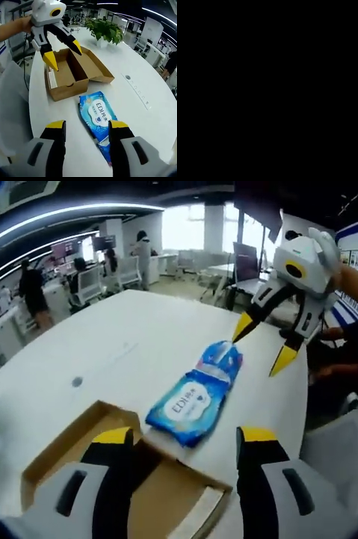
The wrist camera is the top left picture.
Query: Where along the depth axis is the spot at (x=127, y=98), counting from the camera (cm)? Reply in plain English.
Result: About 37.2cm.
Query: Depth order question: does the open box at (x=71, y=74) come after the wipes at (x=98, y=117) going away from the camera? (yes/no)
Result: Yes.
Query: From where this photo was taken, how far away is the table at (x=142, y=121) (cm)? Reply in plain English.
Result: I'd estimate 29.5cm.
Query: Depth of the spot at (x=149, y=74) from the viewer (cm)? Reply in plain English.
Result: About 56.1cm from the camera.
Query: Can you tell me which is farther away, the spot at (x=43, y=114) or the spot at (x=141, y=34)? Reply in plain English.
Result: The spot at (x=141, y=34), I'd say.
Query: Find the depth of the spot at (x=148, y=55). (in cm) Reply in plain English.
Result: Approximately 205.4cm.
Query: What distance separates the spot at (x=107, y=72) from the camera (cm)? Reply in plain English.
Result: 41.3cm, roughly.
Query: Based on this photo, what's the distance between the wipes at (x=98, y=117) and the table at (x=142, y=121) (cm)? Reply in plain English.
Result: They're about 24.6cm apart.
